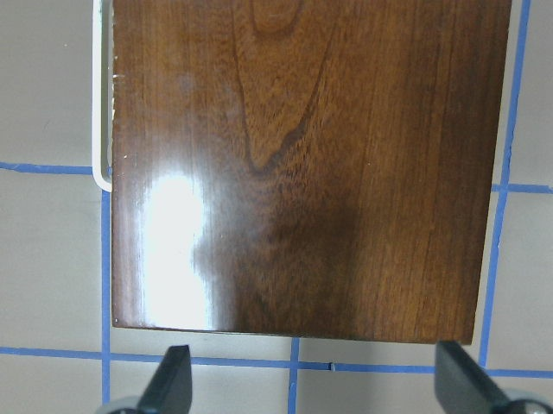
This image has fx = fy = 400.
The image puts the spot at pixel column 66, row 47 at a depth of 47.0 centimeters.
As far as I can tell, the spot at pixel column 190, row 256 is 28.3 centimeters from the camera.
The spot at pixel column 493, row 116 sits 27.1 centimeters from the camera.
The range from the camera to the spot at pixel column 341, row 234 is 28.2 centimeters.
The camera is separated from the spot at pixel column 323, row 152 by 27.4 centimeters.
